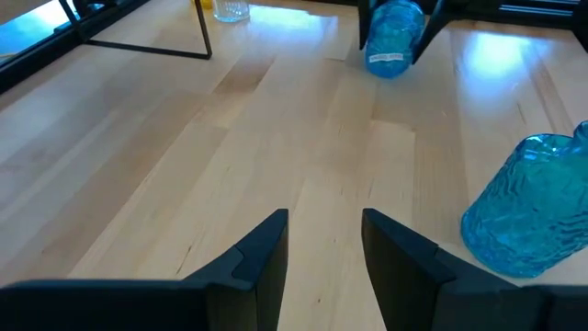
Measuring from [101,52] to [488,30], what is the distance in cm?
56.9

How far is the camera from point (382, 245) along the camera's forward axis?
0.279 ft

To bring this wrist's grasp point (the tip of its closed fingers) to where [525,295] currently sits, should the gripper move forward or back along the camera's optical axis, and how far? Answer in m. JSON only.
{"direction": "back", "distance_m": 0.070}

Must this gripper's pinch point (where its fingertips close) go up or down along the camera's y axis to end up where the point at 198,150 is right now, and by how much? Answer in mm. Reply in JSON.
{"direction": "up", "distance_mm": 37}

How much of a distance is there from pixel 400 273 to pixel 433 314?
1.5 cm

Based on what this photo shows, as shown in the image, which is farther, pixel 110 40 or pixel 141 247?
pixel 110 40

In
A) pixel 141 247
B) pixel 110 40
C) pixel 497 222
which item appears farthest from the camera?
pixel 110 40

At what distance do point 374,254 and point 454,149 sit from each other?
0.784 feet

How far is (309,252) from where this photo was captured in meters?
0.218

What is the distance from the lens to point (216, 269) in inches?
2.43

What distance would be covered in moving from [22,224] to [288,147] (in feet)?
0.740

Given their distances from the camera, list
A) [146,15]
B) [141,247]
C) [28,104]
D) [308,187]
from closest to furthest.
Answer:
1. [141,247]
2. [308,187]
3. [28,104]
4. [146,15]

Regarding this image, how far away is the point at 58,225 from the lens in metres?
0.232

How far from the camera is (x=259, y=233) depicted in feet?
0.266

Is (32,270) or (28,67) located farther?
(28,67)

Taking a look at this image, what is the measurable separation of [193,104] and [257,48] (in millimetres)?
142

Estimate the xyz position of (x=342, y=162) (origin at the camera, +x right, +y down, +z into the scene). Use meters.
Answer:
(0.042, -0.006, 0.276)

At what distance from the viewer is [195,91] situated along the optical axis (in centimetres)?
34.8

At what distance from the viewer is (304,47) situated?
416mm

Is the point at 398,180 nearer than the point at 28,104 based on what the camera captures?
Yes

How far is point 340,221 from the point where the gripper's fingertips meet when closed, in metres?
0.130

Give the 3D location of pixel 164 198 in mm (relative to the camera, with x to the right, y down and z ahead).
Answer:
(-111, 25, 250)

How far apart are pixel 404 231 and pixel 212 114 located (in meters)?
0.276

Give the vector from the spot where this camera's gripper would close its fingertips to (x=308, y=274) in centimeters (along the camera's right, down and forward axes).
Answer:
(-0.2, 5.5, 9.8)

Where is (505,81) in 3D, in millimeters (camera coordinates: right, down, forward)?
(258, -108, 364)

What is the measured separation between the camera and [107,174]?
266mm

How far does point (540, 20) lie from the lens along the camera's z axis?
18.04 inches
